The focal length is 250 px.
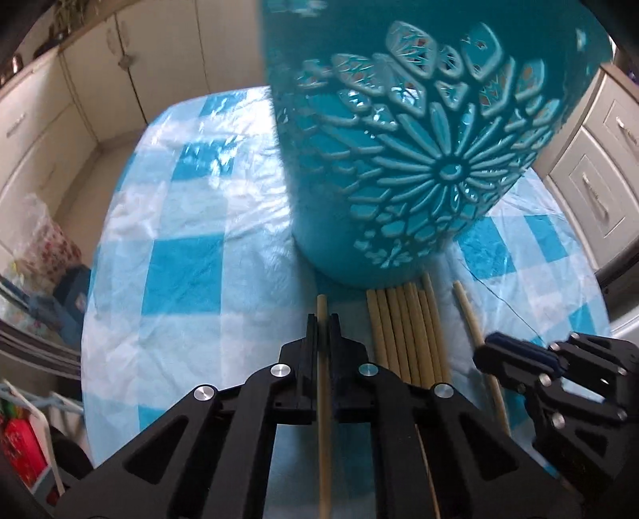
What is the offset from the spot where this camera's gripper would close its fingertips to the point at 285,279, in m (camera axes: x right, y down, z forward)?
(-0.017, -0.024, 0.000)

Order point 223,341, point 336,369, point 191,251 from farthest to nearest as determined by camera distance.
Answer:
point 191,251 → point 223,341 → point 336,369

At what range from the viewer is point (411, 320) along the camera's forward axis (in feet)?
0.41

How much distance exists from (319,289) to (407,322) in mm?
51

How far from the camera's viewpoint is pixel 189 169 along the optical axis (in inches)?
6.70

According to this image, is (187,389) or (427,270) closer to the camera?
(187,389)

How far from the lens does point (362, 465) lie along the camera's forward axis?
86 millimetres

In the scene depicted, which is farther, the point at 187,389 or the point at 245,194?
the point at 245,194

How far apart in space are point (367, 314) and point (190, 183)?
155 mm

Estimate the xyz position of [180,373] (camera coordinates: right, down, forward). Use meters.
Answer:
(-0.068, 0.056, 0.099)

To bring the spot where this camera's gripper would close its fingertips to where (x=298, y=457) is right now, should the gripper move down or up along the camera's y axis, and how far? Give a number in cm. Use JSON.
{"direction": "down", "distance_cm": 5.8}

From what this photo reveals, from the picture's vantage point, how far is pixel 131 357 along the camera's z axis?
0.10 metres

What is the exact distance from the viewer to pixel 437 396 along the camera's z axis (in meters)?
0.06

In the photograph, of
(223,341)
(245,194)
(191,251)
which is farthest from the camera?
(245,194)

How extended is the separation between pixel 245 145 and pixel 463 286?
199 millimetres

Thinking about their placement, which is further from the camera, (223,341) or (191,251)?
(191,251)

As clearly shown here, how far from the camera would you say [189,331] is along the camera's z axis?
0.365ft

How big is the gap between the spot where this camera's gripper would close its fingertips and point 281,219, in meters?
0.07

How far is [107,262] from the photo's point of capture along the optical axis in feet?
0.40

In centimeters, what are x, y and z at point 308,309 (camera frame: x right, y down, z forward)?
(-0.5, 2.5, 12.4)

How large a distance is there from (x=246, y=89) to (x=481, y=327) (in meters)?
0.35

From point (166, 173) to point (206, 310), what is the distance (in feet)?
0.42

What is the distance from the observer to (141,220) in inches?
5.56

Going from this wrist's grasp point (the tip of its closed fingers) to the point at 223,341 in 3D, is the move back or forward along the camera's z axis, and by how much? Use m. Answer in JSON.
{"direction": "back", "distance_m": 0.019}

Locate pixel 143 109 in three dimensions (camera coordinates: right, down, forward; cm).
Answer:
(-81.2, -70.3, 76.7)

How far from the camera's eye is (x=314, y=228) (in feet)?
0.34

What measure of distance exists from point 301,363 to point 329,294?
5.2 cm
